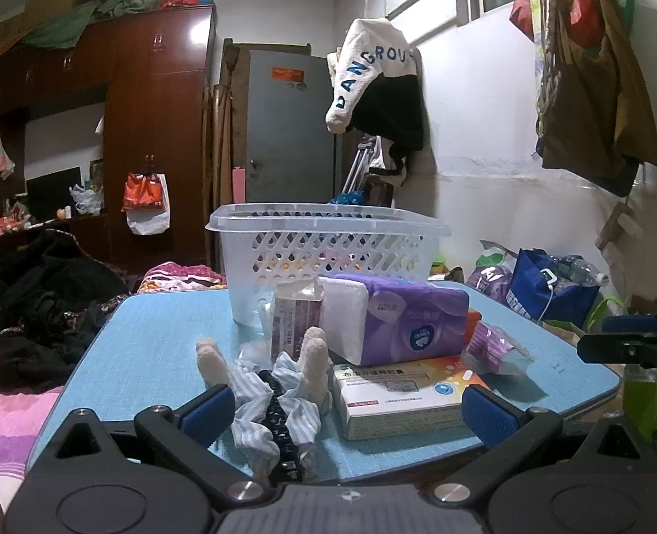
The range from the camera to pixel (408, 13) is 1.48 metres.
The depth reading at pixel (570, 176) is 0.78 metres.
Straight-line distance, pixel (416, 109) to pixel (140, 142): 1.87 metres.
